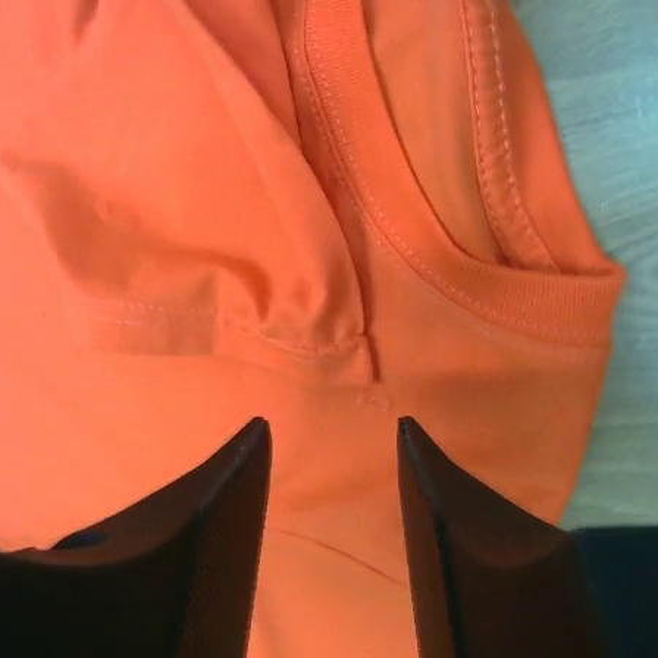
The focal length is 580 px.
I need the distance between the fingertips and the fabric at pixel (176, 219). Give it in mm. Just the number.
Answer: 116
